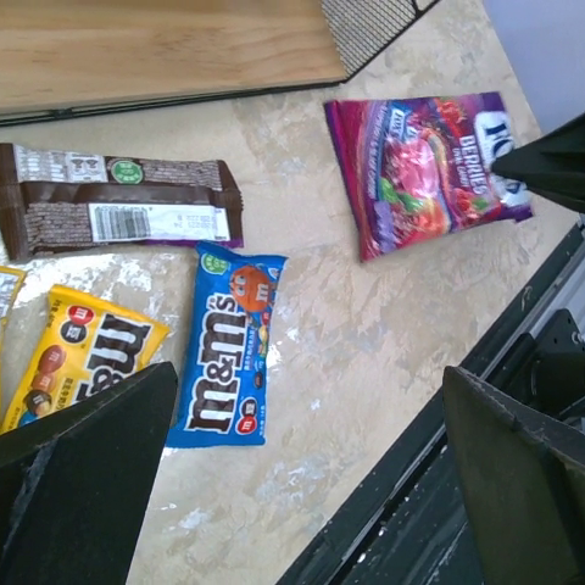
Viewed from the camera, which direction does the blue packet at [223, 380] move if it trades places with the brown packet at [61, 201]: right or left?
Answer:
Left
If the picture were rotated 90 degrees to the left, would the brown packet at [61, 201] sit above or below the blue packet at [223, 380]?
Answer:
Below
